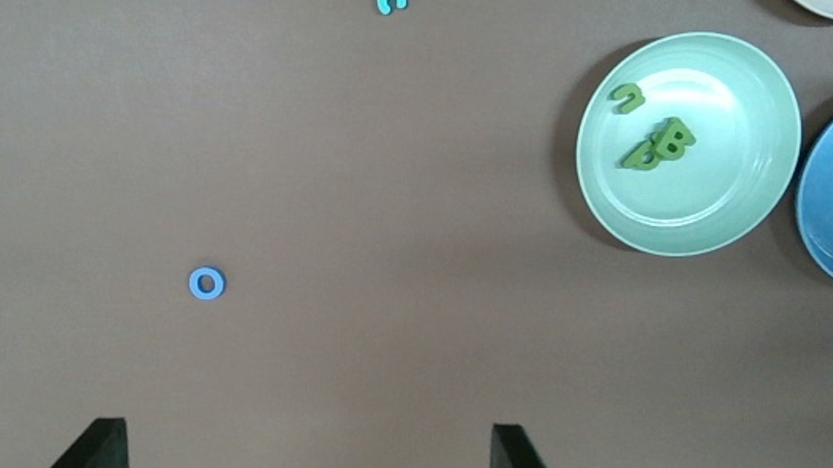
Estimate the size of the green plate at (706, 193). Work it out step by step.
Real span ≈ 19.6 cm
Edges: (605, 226), (771, 60)
Span in the image = √((771 - 605)² + (226 - 60)²) = 235 px
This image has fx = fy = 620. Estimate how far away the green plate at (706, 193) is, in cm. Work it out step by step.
Distance = focal length · real span / span in the image = 620 · 19.6 / 235 = 51.7 cm
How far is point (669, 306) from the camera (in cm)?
60.1
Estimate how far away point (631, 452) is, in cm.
63.3
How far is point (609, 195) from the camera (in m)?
0.57
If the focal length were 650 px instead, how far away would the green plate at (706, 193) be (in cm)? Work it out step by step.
Distance = focal length · real span / span in the image = 650 · 19.6 / 235 = 54.2 cm
